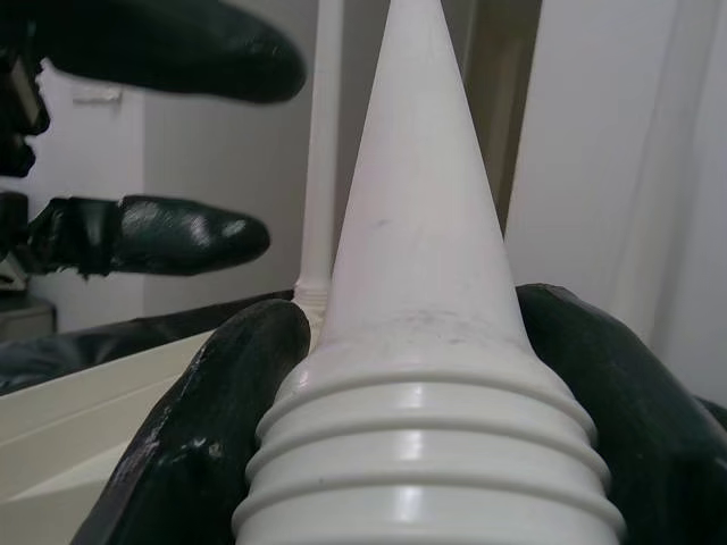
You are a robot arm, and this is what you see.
Q1. depth check: the spot at pixel column 542, row 303 vs the spot at pixel column 94, row 248, which is farther
Answer in a sentence.
A1. I think the spot at pixel column 94, row 248.

Q2. Checking: how far is the spot at pixel column 386, row 245 from my camera right now in centimeters? Answer in a sentence.
A2. It's about 7.1 cm away.

Q3. Which is farther away in this picture, the spot at pixel column 31, row 242 or the spot at pixel column 444, row 301? Tell me briefly.
A3. Farther: the spot at pixel column 31, row 242

Q4. Straight-line distance, the spot at pixel column 386, row 245 to the spot at pixel column 31, row 242 in centimeters? Tell me briefly.
A4. Estimated: 10.2 cm.

Q5. Depth estimate for the spot at pixel column 306, row 346, please. I need it in centimeters. Tell me briefly.
A5. Depth: 8.8 cm.

